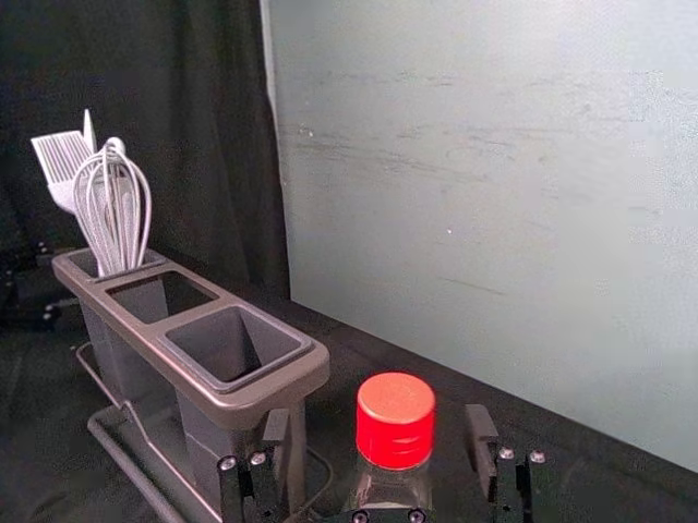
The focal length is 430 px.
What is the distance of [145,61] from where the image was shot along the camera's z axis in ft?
2.549

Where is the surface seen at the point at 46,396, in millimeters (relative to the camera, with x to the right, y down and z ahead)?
(-294, 130, 414)

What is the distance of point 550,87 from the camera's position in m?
0.580

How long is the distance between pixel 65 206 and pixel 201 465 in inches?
7.50

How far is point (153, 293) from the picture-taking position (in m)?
0.285

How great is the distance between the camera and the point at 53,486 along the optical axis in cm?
32.5

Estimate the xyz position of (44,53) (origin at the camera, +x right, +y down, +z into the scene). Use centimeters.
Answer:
(-48.9, -33.6, 68.4)

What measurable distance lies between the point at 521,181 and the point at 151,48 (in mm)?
686

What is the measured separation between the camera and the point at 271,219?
97.7cm

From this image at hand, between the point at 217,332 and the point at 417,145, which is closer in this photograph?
the point at 217,332

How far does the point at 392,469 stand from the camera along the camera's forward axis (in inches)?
6.27

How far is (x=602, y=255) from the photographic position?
609mm

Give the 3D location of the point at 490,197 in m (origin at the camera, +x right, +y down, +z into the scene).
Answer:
(0.227, -0.103, 0.685)

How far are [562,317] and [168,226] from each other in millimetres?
774

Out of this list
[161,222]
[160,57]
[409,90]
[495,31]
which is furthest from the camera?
[161,222]

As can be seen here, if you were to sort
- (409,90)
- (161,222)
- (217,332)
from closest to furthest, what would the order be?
(217,332) → (409,90) → (161,222)

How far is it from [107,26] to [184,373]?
0.773 metres

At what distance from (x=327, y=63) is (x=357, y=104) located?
97 millimetres

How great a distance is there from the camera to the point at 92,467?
34.0cm

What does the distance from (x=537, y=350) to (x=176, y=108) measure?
2.638ft

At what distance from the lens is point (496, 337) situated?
76.4 centimetres

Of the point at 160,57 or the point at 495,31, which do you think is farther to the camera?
the point at 160,57

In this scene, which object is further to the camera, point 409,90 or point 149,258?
point 409,90
